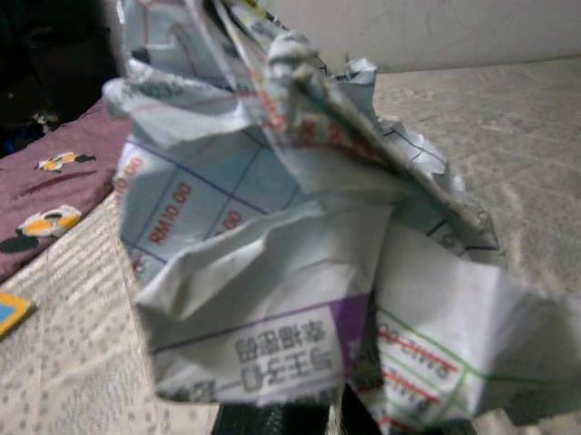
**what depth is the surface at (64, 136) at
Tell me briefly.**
Maybe 1.040 m.

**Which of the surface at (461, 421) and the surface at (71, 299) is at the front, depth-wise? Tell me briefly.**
Pretty sure it's the surface at (461, 421).

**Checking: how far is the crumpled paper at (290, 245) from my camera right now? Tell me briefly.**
0.067 m or so.

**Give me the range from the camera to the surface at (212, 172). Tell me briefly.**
That's 0.070 m.

